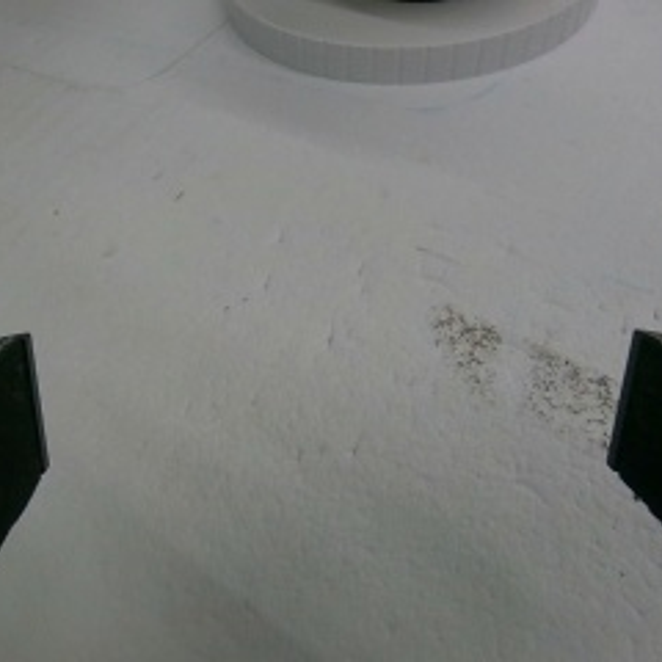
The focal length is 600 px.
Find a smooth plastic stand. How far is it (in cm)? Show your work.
Pixel: (384, 42)
Opposite edges: (249, 42), (561, 42)
Apparent size = 561 - 249 = 312 px
Real size ≈ 12.5 cm
Depth = focal length · real size / apparent size = 600 · 12.5 / 312 = 24.0 cm
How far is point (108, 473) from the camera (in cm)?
14.8
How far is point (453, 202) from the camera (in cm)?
19.1
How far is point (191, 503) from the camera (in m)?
0.141
